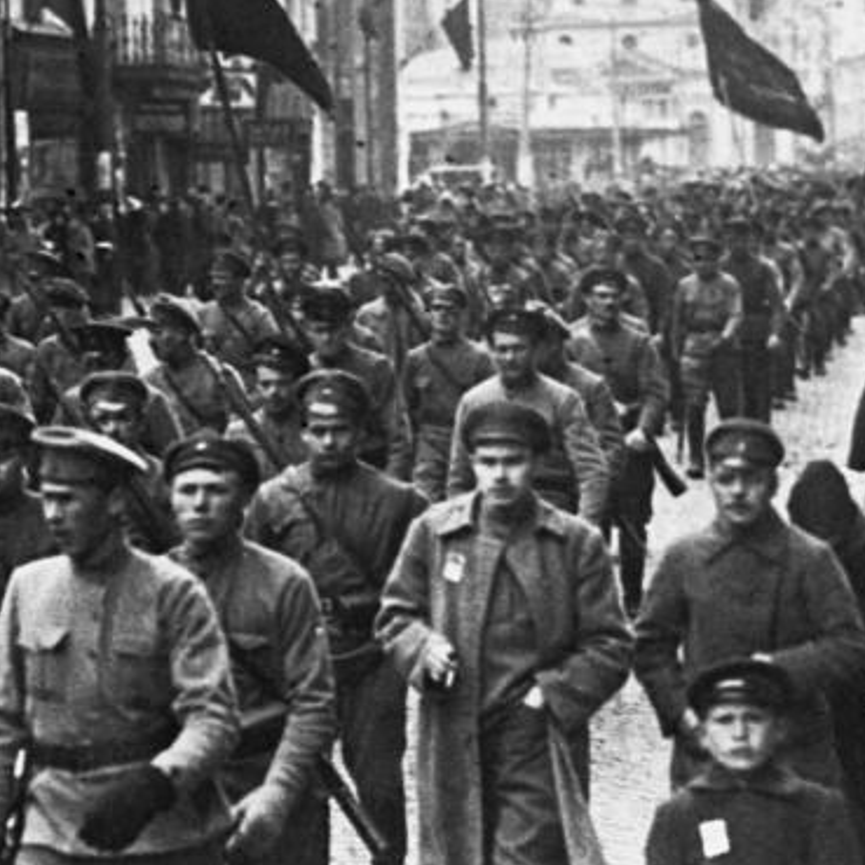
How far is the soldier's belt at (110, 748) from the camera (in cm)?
613.3
